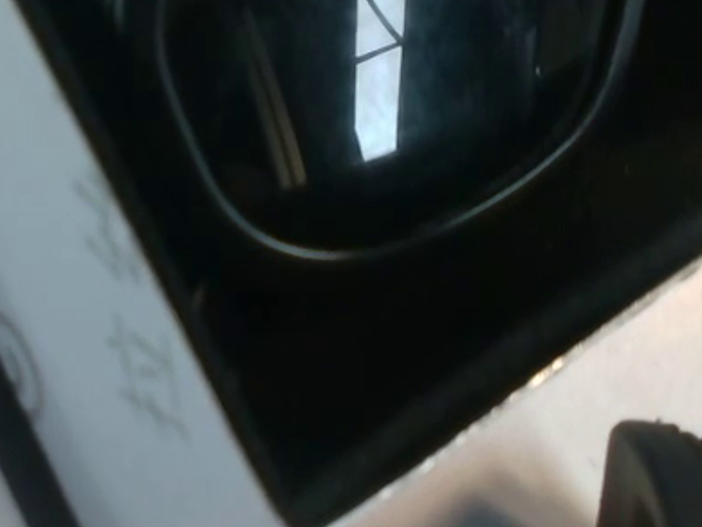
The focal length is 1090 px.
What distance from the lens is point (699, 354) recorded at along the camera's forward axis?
5.37 inches

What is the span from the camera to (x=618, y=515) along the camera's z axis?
11.0 cm

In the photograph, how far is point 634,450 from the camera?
0.351 feet

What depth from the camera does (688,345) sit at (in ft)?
0.445

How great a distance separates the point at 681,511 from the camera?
91 mm
